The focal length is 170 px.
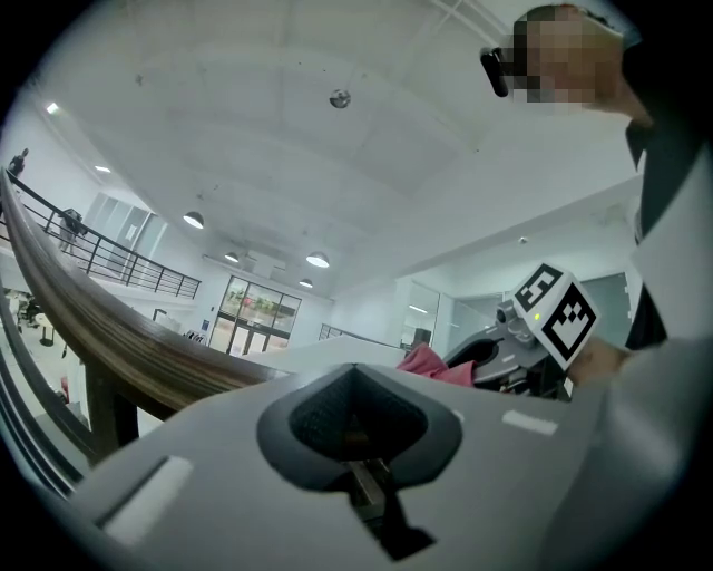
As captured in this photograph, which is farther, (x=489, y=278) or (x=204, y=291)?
(x=204, y=291)

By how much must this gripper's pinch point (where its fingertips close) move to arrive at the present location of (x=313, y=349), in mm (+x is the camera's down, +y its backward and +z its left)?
(482, -1201, 333)

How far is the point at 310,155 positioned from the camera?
2.213 m

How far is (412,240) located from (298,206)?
8.140 ft

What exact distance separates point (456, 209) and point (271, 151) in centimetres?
288.2

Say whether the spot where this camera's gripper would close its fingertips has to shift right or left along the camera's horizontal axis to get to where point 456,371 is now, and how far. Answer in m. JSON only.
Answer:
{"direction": "right", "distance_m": 0.091}

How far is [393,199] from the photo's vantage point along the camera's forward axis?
2.685 m

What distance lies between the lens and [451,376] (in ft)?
0.436

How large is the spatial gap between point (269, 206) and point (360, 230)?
7.047 feet

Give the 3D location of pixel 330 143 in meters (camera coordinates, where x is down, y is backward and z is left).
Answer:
(-2.035, -1.979, 0.327)

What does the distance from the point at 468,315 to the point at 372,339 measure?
186.5 centimetres

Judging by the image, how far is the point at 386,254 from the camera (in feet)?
9.226

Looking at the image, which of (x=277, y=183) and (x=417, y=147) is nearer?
(x=417, y=147)

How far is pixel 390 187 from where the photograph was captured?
8.213ft

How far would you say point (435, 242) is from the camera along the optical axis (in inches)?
69.02

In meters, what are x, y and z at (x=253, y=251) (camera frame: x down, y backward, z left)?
(-0.997, -4.550, 2.984)

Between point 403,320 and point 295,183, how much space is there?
314.1 centimetres

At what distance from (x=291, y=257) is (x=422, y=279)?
4.093m

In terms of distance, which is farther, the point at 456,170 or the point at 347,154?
the point at 347,154

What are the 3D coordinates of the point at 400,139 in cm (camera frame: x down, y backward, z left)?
(-188.3, -173.6, -61.6)

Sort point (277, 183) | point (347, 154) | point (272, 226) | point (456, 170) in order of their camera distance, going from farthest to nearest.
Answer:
point (272, 226), point (277, 183), point (347, 154), point (456, 170)

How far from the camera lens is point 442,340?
2.864 meters

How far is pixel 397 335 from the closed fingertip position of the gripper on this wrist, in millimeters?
2658

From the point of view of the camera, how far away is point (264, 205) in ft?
10.986

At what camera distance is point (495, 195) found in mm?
1112

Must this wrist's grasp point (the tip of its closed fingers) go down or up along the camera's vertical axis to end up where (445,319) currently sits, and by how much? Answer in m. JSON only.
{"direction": "down", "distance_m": 0.623}

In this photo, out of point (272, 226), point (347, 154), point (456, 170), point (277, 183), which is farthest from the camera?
point (272, 226)
